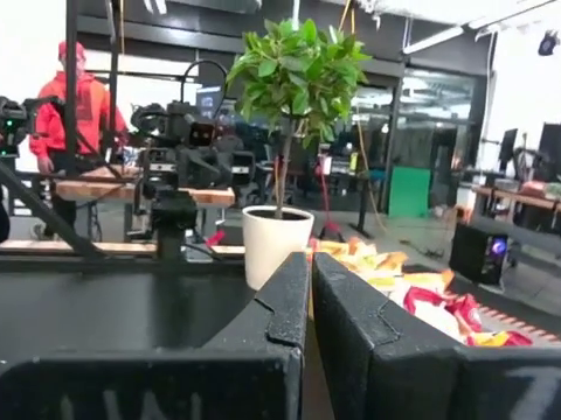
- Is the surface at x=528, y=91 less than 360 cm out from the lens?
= no
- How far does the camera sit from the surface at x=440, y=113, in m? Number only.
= 5.635
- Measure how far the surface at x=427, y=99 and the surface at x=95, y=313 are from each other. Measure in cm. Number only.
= 587.2
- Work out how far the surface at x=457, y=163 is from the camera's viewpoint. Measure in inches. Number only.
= 224.3
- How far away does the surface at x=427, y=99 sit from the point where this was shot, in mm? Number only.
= 5591
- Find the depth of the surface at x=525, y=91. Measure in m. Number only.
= 5.086
